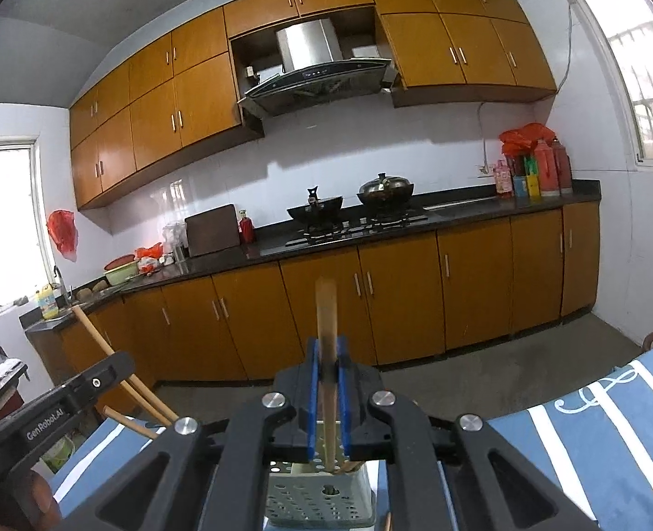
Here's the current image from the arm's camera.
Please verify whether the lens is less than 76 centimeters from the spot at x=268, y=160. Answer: No
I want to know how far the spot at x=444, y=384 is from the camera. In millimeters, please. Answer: 1208 millimeters
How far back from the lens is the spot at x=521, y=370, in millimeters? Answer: 1100 millimeters
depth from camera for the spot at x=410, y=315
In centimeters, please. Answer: 134.3 centimeters
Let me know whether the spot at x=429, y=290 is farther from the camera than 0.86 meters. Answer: Yes
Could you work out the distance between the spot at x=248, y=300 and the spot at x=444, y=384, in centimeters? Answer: 107.0 centimeters
